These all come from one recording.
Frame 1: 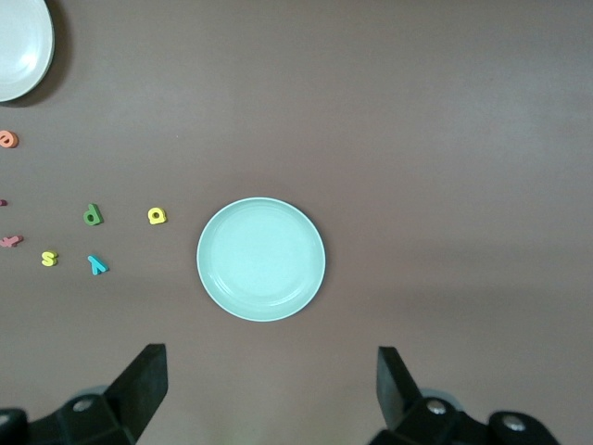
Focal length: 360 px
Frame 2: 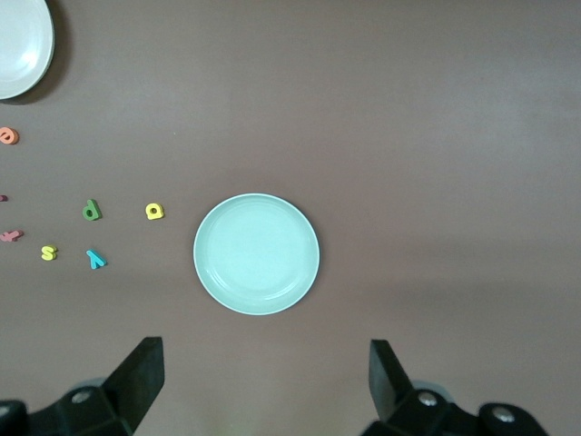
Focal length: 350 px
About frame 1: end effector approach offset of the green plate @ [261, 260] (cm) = 40.7
